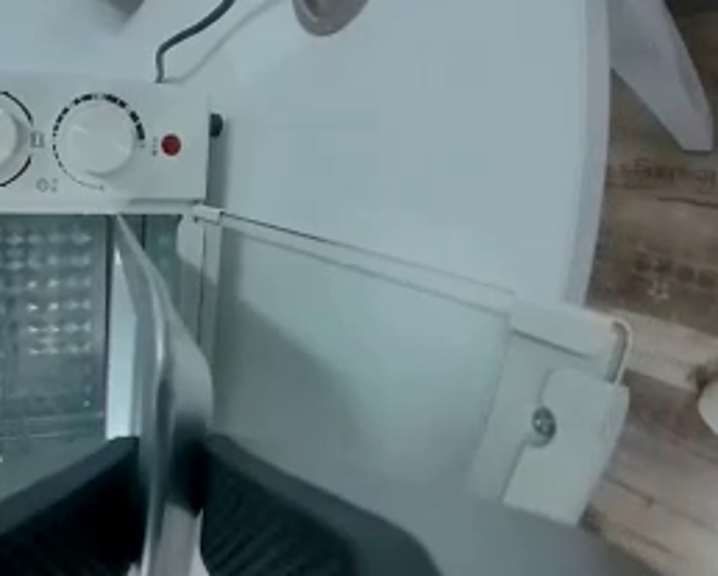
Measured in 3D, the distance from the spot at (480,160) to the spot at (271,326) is 14.4 centimeters.
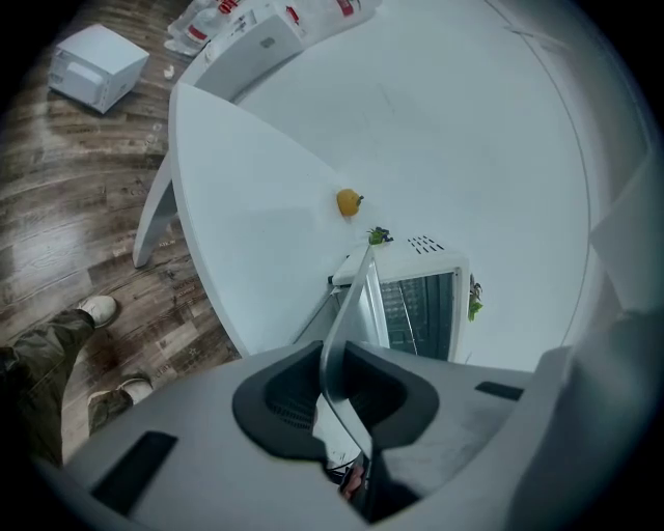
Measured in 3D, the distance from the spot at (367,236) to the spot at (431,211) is 27.2 centimeters.
